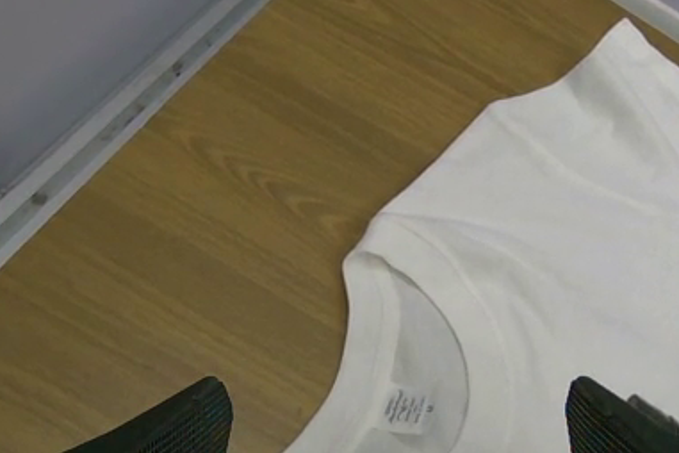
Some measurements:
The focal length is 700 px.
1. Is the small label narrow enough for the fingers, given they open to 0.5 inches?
no
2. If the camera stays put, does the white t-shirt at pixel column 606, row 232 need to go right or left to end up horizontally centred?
left
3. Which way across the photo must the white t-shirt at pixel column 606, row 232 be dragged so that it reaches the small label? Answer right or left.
left
